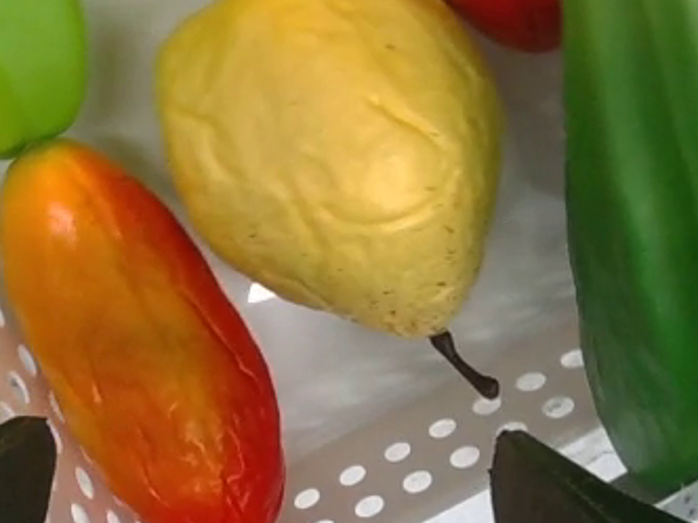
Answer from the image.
Camera distance of the yellow lemon located at (333,137)? Report lengths in centimetres. A rough figure will do. 15
Which is the far one, the surface at (593,345) or the surface at (53,1)? surface at (593,345)
The surface at (438,253) — depth? Report lengths in centimetres. A rough figure will do. 17
